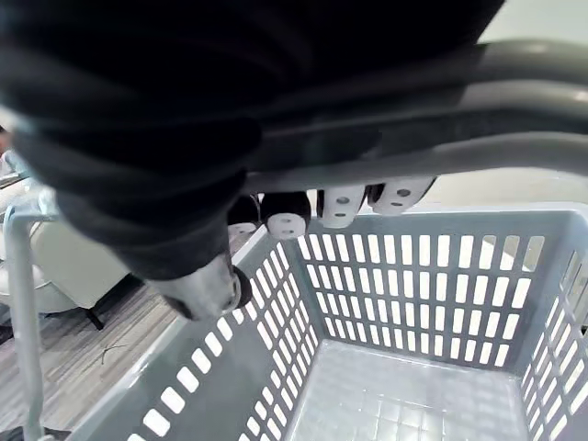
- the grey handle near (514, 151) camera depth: 2 inches
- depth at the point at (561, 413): 7 inches
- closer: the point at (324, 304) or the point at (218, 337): the point at (218, 337)
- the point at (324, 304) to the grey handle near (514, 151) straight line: 11 inches
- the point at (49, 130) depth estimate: 2 inches
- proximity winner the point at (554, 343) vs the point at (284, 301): the point at (554, 343)
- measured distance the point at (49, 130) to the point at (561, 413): 12 inches
